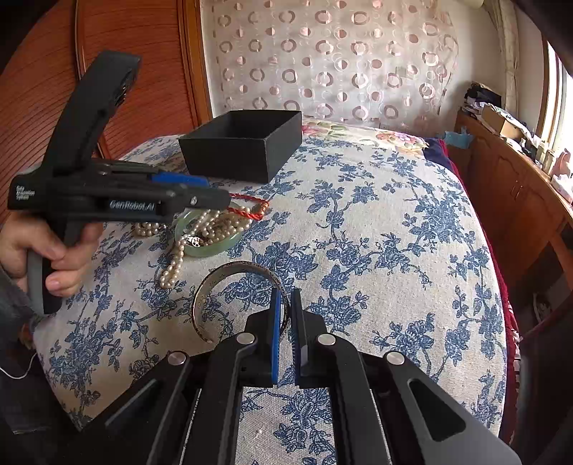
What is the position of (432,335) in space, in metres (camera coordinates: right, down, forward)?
(0.104, 0.067, 0.121)

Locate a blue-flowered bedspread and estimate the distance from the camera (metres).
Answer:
(376,231), 0.191 metres

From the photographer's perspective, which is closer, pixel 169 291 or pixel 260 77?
pixel 169 291

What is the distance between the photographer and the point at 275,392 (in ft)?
0.354

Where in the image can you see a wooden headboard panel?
[156,71]

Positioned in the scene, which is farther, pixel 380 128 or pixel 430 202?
pixel 380 128

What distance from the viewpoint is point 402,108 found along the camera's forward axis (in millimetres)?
1513

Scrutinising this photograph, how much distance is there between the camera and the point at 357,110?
1707 mm

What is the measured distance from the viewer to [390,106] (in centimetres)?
155.1

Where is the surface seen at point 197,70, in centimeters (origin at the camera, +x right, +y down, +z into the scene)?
(-88.5, -172.4, 158.9)

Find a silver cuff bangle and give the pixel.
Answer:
(227, 272)

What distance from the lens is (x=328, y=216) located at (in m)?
0.208

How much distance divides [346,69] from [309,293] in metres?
2.083

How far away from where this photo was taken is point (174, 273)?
6.65 inches

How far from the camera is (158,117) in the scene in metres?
0.926

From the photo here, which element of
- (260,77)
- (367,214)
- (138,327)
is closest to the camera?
(138,327)

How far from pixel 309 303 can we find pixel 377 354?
0.059 metres

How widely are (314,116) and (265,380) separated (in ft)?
7.293

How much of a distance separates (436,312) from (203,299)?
0.554ft

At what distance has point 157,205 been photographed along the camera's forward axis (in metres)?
0.112
